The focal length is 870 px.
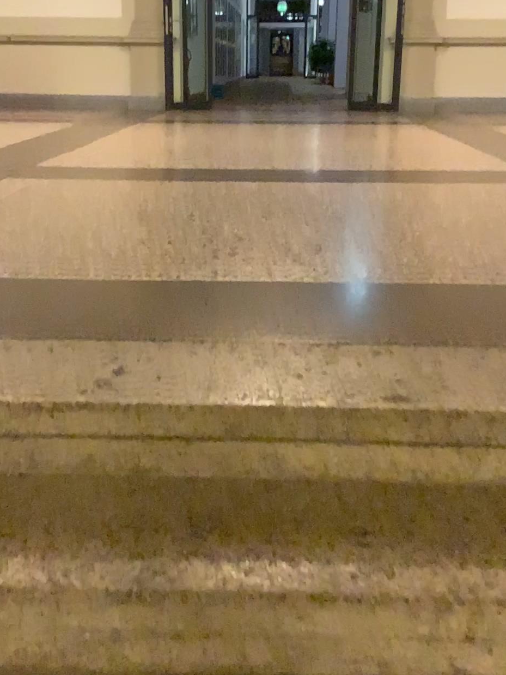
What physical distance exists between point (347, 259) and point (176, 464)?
1171mm

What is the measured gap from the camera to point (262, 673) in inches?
53.3

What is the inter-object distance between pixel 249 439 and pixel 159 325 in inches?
20.7

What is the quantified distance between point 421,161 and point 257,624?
358 centimetres

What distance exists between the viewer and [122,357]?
1817 mm

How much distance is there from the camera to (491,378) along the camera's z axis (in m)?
1.73

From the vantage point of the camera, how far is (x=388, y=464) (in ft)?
5.23

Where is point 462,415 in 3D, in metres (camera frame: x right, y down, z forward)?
(0.37, 0.14, 1.56)

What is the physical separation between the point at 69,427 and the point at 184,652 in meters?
0.45

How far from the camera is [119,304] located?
2156mm

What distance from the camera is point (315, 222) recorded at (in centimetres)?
311

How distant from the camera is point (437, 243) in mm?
2841

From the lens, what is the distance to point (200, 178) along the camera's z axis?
13.2ft

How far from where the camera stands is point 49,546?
1.42 metres

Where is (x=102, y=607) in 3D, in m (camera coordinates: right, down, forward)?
(-0.22, 0.40, 1.31)

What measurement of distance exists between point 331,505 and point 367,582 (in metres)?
0.25

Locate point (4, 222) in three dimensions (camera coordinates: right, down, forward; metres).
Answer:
(-0.90, -0.41, 3.11)
